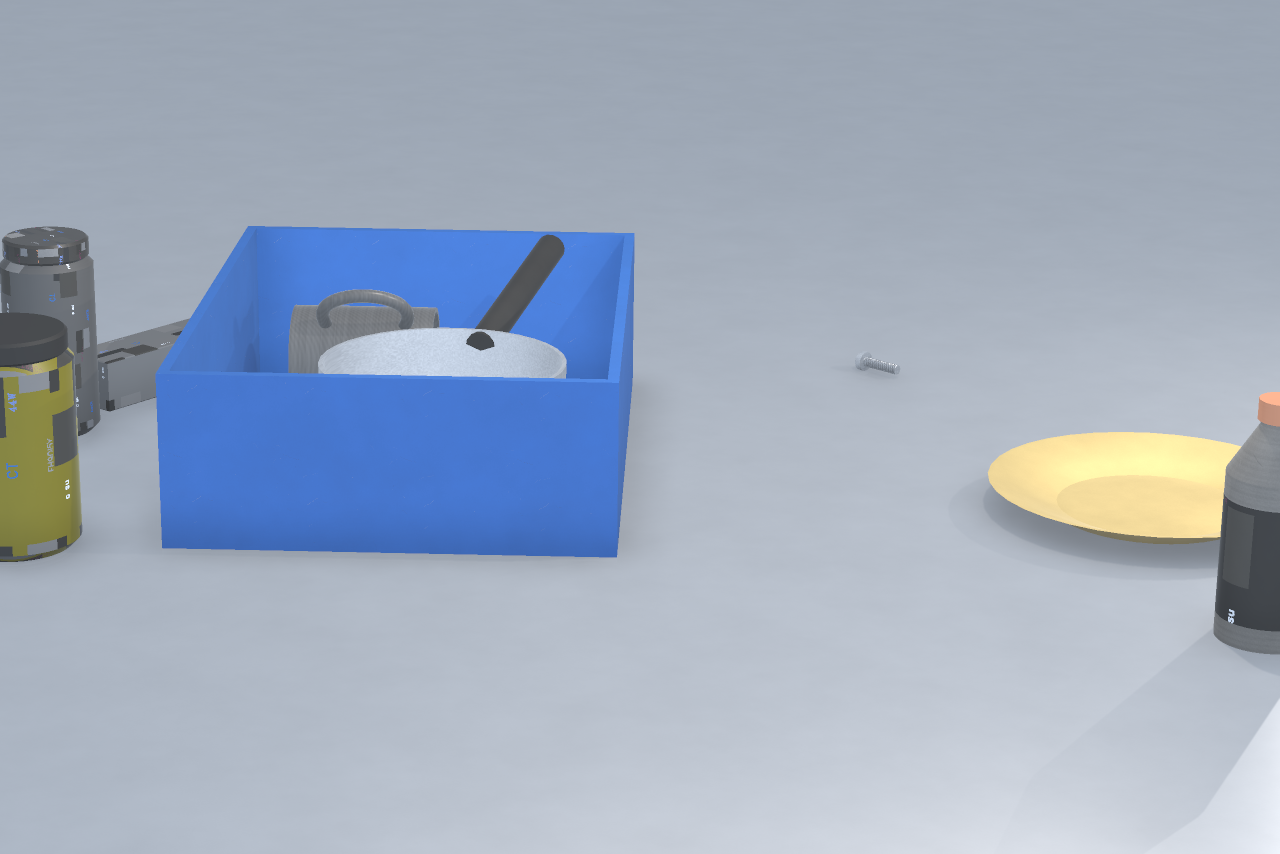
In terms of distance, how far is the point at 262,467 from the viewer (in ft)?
6.322

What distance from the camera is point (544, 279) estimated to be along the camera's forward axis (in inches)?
86.64

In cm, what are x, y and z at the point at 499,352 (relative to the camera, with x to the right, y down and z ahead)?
(-10.0, -5.3, 209.7)

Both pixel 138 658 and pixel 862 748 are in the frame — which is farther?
pixel 138 658

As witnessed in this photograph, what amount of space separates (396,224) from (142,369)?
0.593 metres

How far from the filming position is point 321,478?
1.928 meters

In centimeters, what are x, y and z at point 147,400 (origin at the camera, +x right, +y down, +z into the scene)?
(-37.6, -2.0, 225.7)

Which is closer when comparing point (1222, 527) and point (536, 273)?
point (1222, 527)

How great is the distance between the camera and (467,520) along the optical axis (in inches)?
76.18

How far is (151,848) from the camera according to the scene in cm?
152.0

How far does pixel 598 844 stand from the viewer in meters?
1.531

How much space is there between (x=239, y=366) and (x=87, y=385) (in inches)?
4.63

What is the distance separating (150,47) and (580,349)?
1.514 m

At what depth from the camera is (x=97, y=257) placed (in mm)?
2668

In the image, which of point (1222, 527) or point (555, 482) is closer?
point (1222, 527)

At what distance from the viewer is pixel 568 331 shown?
230.2 centimetres

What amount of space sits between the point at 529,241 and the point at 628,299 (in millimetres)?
184
